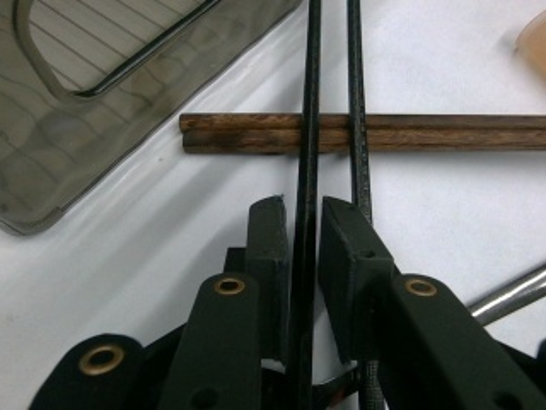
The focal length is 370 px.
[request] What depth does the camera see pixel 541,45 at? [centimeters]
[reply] 14.5 cm from the camera.
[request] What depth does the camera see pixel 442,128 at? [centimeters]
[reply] 12.1 cm from the camera.
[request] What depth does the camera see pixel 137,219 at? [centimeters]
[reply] 11.6 cm from the camera.
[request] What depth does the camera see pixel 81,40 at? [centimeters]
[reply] 14.4 cm from the camera.
